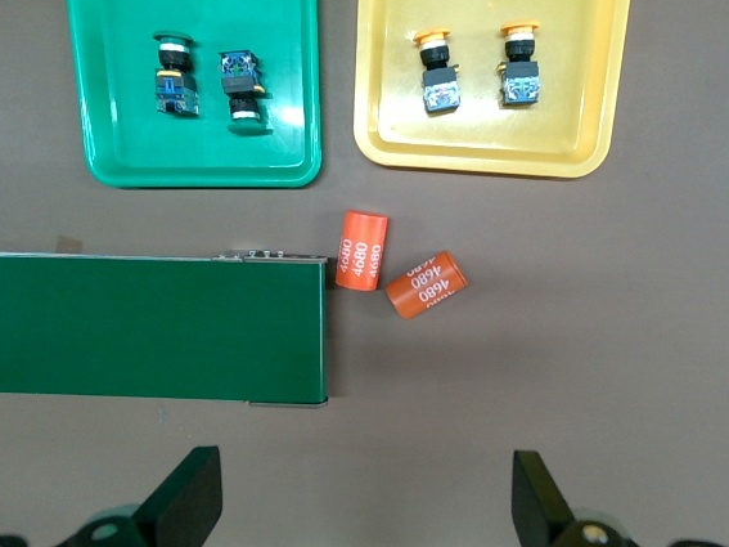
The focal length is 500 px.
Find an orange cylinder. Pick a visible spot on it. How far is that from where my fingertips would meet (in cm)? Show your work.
Where the fingertips would meet: at (371, 462), depth ≈ 16.4 cm
Orange cylinder: at (436, 278), depth ≈ 53.4 cm
Ahead = object depth − fingertip depth = 53.4 − 16.4 = 37.0 cm
Right of the fingertips ≈ 4.5 cm
Down from the fingertips ≈ -6.3 cm
Distance = √(ahead² + right² + down²) = √(37.0² + 4.5² + (-6.3)²) = 37.8 cm
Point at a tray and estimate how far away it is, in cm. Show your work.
Location: (557, 137)
Edge pixels: (356, 63), (619, 75)
Size in the image = √((619 − 356)² + (75 − 63)²) = 263 px
True size ≈ 26.8 cm
Depth = focal length × true size ÷ size in the image = 500 × 26.8 ÷ 263 = 51.0 cm
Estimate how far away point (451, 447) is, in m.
0.61
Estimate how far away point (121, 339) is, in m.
0.51
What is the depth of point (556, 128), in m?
0.53
